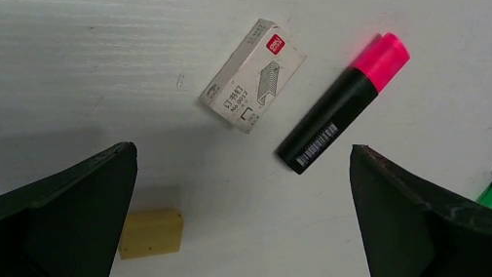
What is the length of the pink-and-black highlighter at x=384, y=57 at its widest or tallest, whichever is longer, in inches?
4.1 in.
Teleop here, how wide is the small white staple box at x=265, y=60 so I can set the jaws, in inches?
1.3 in.
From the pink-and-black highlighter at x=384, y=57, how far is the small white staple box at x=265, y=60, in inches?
3.4 in.
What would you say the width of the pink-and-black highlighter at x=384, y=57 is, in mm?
25 mm.
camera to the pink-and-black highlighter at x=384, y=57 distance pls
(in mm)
239 mm.
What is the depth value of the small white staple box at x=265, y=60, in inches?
7.8 in.
